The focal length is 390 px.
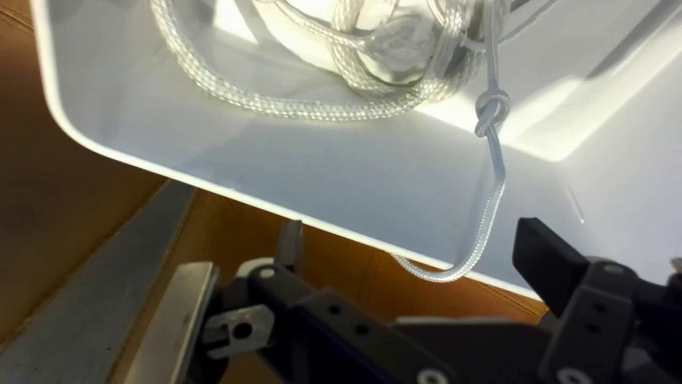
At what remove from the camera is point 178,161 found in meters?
0.211

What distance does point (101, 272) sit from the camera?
0.417 m

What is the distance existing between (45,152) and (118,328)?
0.192 meters

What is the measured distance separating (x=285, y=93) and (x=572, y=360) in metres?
0.256

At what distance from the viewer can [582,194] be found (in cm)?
32.2

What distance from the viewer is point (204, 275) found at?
11.0 centimetres

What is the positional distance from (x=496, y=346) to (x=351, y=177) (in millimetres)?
178

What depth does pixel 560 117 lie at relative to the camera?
1.088 ft

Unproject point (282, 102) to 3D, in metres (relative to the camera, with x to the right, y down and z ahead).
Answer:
(-0.040, -0.063, 0.275)

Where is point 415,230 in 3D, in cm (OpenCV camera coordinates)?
(4.7, 2.4, 24.5)

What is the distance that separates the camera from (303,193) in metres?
0.230

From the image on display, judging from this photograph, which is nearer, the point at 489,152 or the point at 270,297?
the point at 270,297

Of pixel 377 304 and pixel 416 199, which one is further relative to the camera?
pixel 377 304

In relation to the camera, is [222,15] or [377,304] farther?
[377,304]

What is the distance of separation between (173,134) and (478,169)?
0.226 m

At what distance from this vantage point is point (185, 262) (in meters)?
0.315

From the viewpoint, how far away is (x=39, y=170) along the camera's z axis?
288mm

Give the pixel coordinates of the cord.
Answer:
(492, 208)
